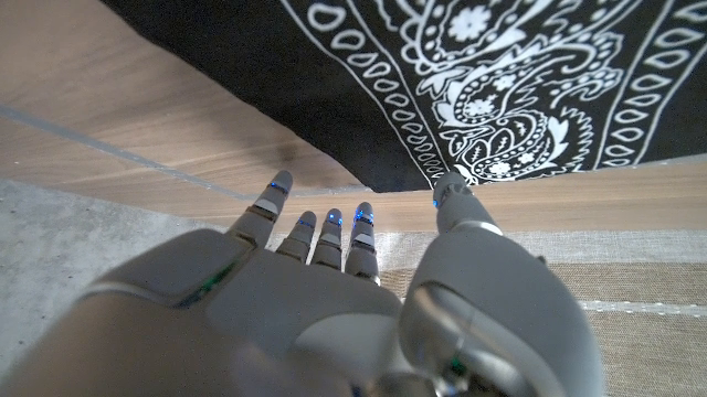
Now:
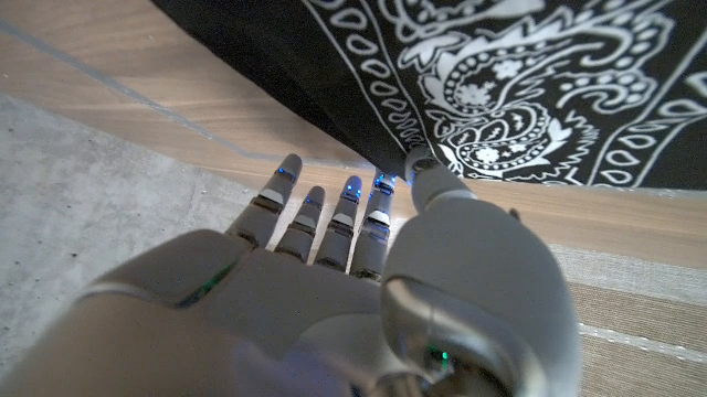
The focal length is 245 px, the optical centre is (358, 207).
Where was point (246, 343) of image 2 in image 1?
on the gripper
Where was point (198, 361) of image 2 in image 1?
on the gripper
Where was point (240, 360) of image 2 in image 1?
on the gripper
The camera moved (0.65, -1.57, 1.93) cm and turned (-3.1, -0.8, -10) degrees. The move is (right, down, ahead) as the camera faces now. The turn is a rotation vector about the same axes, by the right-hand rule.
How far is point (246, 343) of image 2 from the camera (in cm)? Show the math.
Match in image 1: it moves with the camera, so can't triangulate
Depth by eye ≈ 5.5 cm
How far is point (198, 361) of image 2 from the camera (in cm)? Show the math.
Match in image 1: it moves with the camera, so can't triangulate
Depth by eye ≈ 4.9 cm
